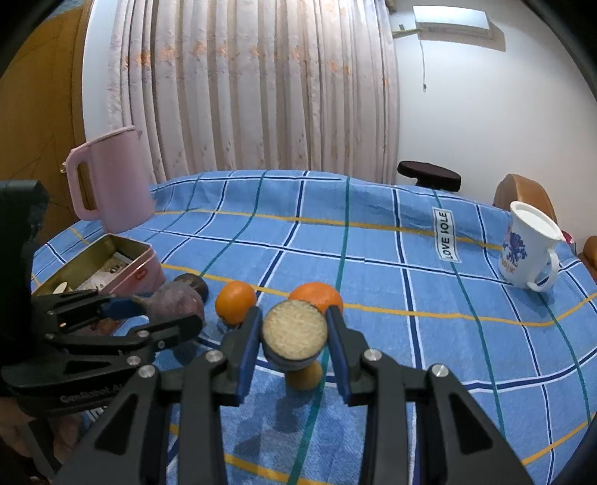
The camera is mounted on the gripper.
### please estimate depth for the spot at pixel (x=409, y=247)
About 29.0 centimeters

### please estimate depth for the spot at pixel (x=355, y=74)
About 149.1 centimeters

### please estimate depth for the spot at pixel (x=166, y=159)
About 91.1 centimeters

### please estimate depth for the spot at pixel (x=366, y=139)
About 186.4 centimeters

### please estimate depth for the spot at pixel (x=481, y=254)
About 26.9 centimeters

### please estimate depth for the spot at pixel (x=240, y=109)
About 109.5 centimeters

